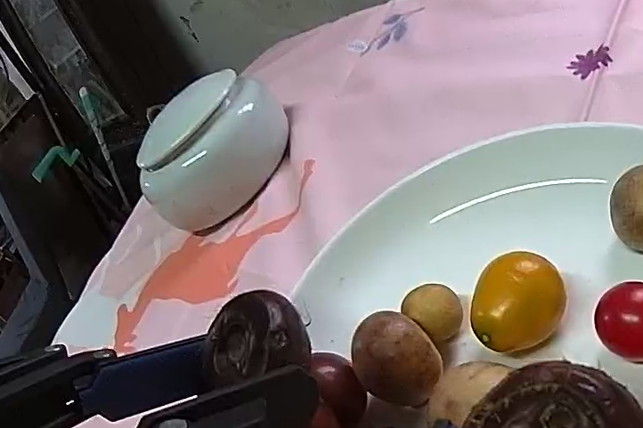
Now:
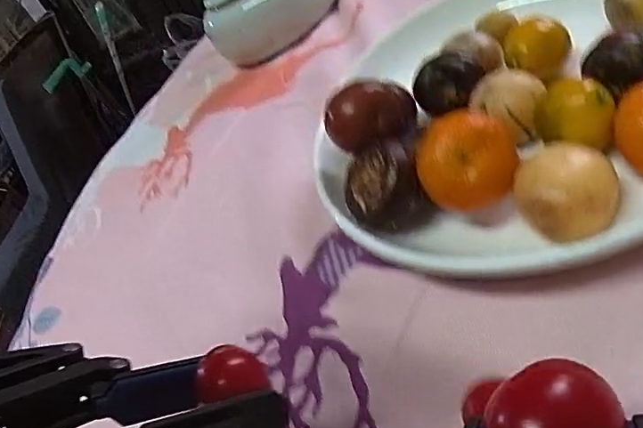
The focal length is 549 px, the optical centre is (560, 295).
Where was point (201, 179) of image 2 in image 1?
hidden
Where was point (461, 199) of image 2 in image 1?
out of view
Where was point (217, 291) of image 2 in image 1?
out of view
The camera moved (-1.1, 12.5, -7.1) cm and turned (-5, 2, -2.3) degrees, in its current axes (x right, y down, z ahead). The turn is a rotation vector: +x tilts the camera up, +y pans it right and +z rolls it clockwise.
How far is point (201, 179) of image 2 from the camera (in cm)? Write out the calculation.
In image 1: hidden, so can't triangulate
Depth ≈ 35.6 cm
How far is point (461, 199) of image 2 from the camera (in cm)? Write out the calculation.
In image 1: out of view, so can't triangulate
Depth ≈ 23.2 cm
